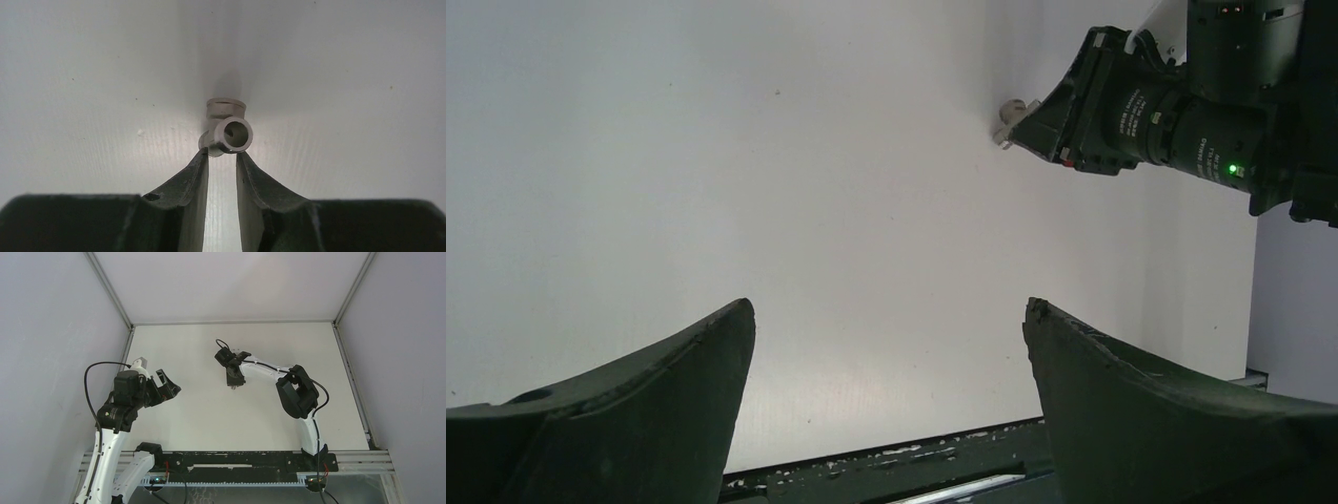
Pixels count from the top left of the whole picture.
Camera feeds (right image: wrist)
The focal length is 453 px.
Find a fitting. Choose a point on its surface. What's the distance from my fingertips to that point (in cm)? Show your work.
Where the fingertips would meet: pixel (889, 308), depth ≈ 14.9 cm
Fitting: pixel (1008, 114), depth ≈ 44.2 cm
Forward = object depth − fingertip depth = 44.2 − 14.9 = 29.3 cm
Right of the fingertips ≈ 11.3 cm
Down from the fingertips ≈ -15.4 cm
Distance = √(forward² + right² + down²) = √(29.3² + 11.3² + (-15.4)²) = 35.0 cm
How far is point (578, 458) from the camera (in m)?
0.065
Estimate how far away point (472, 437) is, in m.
0.050
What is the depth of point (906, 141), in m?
0.395
